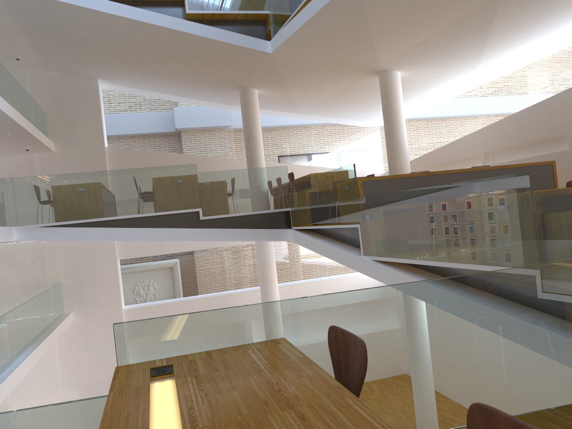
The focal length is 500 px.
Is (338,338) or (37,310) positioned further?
(37,310)

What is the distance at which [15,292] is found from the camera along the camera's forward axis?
11.7 meters

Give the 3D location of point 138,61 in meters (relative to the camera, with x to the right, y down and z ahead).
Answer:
(-3.09, -3.22, 10.40)

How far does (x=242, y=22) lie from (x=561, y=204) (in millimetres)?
7084

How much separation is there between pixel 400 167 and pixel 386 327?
303 inches

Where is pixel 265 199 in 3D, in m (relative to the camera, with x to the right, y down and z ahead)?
(-0.37, -0.26, 8.82)

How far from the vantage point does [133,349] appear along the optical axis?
88.5 inches

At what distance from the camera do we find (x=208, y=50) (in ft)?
30.3

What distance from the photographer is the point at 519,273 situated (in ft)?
8.58

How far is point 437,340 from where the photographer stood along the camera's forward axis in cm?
252

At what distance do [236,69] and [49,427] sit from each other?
29.2 ft

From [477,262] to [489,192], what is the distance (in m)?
0.66

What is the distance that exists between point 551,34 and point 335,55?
11.5 ft

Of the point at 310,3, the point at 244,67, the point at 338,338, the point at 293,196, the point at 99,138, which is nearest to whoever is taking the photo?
the point at 338,338

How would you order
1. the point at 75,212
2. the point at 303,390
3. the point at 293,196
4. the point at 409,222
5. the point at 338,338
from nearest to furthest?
1. the point at 303,390
2. the point at 338,338
3. the point at 409,222
4. the point at 75,212
5. the point at 293,196

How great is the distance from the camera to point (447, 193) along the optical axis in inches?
189

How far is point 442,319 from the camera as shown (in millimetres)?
2528

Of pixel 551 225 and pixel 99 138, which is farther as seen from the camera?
pixel 99 138

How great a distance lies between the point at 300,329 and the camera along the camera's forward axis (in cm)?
239

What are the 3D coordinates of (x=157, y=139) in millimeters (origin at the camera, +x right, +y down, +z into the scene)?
(-3350, -1964, 12946)

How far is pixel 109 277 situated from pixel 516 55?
1013 cm

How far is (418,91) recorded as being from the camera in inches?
444

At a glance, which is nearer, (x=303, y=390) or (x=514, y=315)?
(x=303, y=390)
